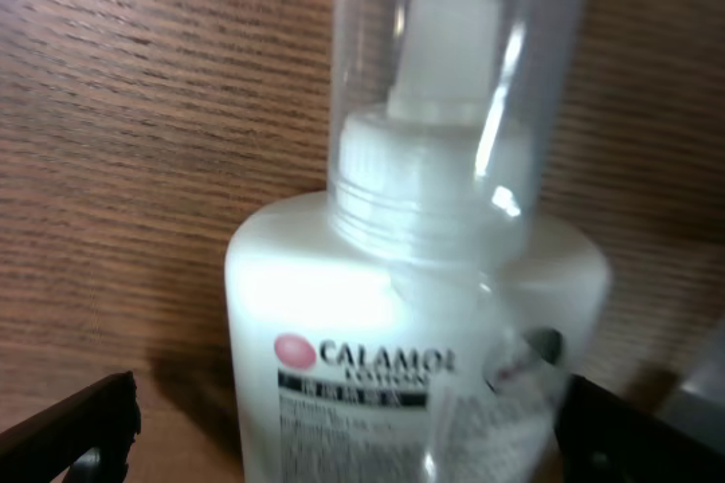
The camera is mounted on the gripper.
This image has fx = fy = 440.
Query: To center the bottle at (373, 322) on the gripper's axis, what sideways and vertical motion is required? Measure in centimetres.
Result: right 0.5, then up 3.3
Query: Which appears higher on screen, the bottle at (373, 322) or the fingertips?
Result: the bottle at (373, 322)
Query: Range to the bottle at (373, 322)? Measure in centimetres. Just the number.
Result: 6.5
